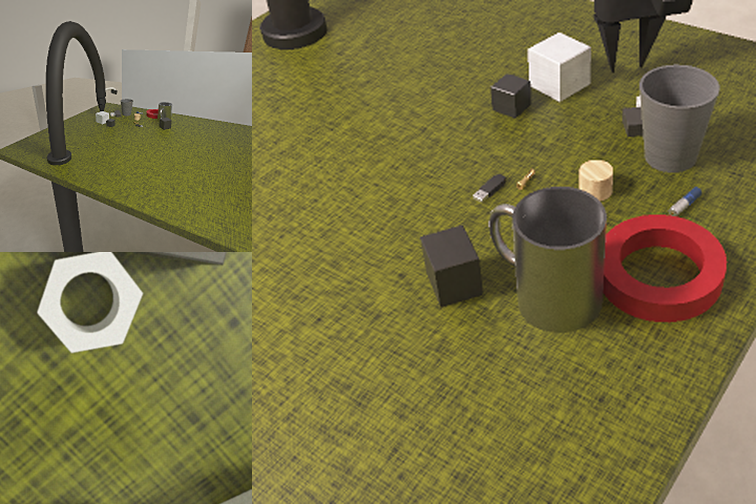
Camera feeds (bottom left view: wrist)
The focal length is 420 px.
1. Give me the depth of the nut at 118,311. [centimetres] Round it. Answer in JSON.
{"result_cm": 12}
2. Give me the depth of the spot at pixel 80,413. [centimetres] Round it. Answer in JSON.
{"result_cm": 14}
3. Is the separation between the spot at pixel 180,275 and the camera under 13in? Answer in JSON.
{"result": true}
